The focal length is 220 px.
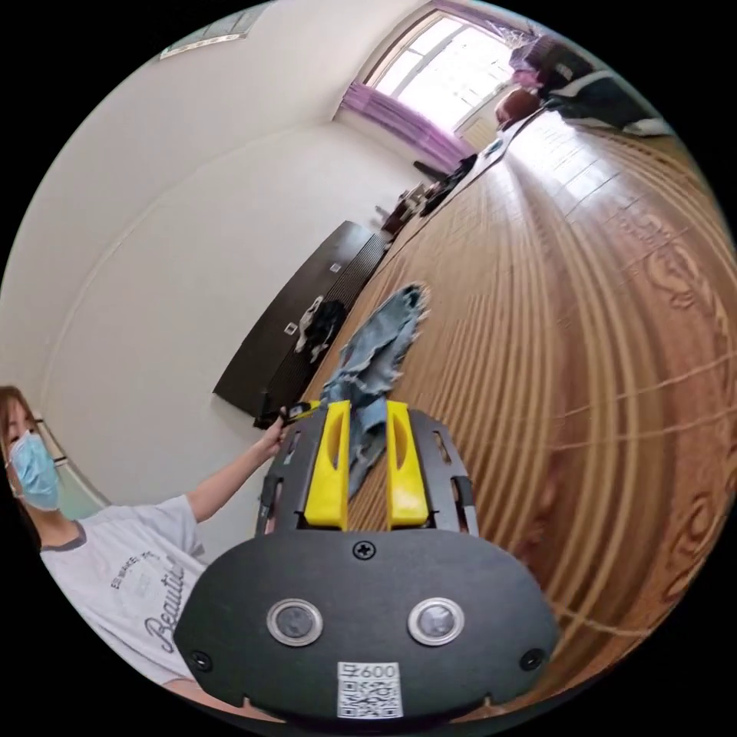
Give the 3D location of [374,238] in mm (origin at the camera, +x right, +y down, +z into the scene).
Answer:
(67, -1667, 2261)

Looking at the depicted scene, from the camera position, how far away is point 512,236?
0.792ft

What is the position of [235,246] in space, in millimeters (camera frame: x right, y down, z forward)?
(-1355, -1340, 1710)

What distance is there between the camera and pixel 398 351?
1.255 ft

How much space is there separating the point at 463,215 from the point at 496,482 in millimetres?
676

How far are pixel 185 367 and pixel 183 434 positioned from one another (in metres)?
0.565

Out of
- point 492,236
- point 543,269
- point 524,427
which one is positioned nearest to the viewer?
point 524,427

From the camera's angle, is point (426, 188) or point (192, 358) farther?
point (426, 188)

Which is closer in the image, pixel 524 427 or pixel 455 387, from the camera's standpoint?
pixel 524 427

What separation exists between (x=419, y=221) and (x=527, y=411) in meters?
1.532

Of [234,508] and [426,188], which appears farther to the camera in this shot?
[426,188]

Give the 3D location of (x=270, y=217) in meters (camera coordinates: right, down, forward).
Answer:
(-1.096, -1.798, 1.876)

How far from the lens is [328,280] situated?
1973mm

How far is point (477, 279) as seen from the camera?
11.02 inches

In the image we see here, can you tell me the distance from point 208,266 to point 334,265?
1287 mm

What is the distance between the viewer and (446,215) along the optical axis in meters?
0.631

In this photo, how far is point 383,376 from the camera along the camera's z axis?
1.217 feet

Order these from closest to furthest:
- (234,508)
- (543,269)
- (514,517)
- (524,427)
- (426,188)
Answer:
(514,517) → (524,427) → (543,269) → (234,508) → (426,188)

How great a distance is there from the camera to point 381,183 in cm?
255.9

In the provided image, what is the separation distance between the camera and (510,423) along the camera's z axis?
0.139 meters

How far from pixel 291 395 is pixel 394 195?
3.258 metres

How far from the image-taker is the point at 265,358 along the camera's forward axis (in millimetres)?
1685

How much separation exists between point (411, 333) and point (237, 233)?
244.8 cm
